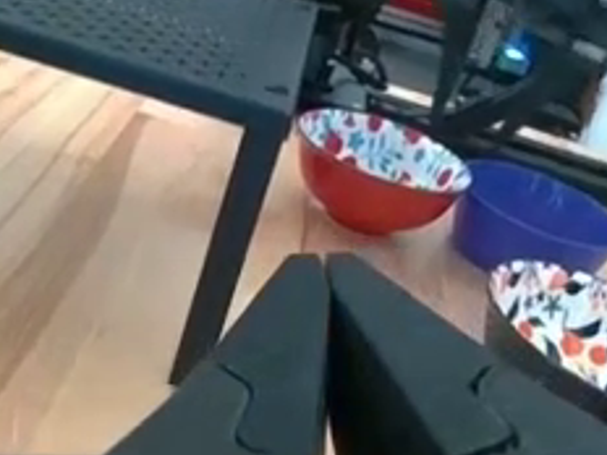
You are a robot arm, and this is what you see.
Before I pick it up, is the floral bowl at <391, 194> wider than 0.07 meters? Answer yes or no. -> Yes.
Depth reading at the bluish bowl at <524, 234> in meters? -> 0.542 meters.
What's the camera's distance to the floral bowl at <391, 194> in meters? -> 0.534 meters.
